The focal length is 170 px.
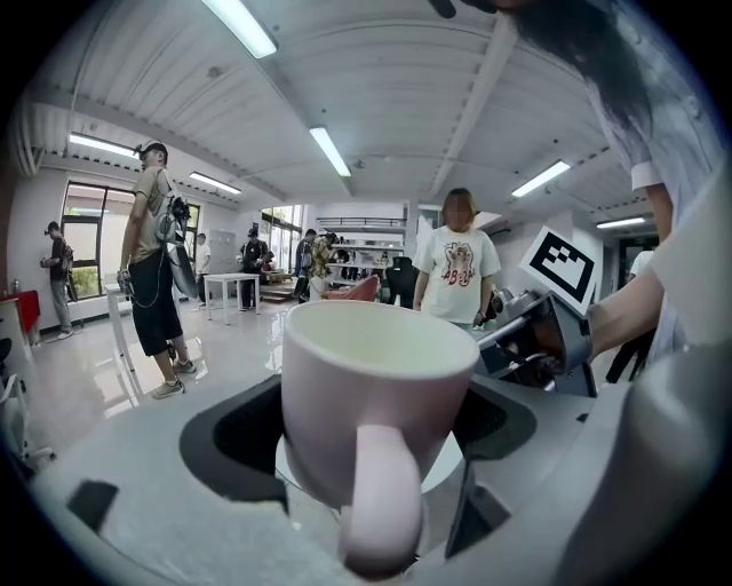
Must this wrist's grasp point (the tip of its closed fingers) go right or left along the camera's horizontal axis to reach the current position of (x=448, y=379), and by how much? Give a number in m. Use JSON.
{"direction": "right", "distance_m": 0.026}

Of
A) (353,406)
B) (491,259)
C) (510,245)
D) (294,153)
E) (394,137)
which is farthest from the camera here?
(510,245)

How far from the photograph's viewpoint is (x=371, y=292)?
2.471 m

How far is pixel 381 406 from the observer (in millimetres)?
61

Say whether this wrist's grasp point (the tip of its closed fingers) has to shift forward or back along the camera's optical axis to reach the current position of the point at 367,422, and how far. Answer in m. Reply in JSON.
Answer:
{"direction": "back", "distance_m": 0.048}

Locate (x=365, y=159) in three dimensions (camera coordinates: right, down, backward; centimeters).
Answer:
(-1.0, -226.0, -254.3)

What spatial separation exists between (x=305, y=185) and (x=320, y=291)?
2804mm

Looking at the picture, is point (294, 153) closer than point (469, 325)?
No

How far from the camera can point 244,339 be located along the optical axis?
1.929 m

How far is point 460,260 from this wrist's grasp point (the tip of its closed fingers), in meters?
1.040

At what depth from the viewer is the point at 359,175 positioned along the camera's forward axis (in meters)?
3.117

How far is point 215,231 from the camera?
3.319m

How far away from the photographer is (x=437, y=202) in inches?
140.45

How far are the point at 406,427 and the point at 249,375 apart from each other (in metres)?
1.787

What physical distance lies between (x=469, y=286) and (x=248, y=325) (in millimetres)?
2887

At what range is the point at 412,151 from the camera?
7.315ft

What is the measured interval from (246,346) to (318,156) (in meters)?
3.088

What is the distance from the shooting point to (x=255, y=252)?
305.9cm

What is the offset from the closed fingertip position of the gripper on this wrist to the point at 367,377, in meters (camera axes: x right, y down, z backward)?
(-0.007, -0.021, 0.049)

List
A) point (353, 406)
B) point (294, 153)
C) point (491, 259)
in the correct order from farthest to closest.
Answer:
1. point (294, 153)
2. point (491, 259)
3. point (353, 406)

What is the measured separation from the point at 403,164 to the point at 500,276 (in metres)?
4.708

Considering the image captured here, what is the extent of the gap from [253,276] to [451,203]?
312.0 cm

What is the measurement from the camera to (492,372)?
109 mm

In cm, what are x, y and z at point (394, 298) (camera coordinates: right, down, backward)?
(39.9, 9.9, -243.4)

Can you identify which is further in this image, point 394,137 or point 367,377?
point 394,137

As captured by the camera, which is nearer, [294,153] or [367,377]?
[367,377]

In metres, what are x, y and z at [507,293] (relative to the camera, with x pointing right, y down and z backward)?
(0.162, 0.003, -0.166)
